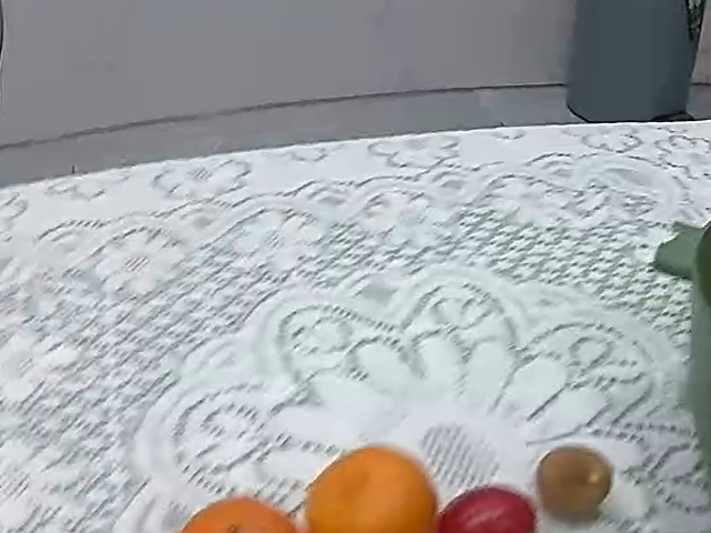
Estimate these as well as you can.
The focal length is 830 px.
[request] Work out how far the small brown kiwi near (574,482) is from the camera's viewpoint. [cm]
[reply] 29 cm
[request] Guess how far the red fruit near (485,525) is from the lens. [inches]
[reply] 11 in
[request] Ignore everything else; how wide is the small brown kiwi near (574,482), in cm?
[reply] 3 cm
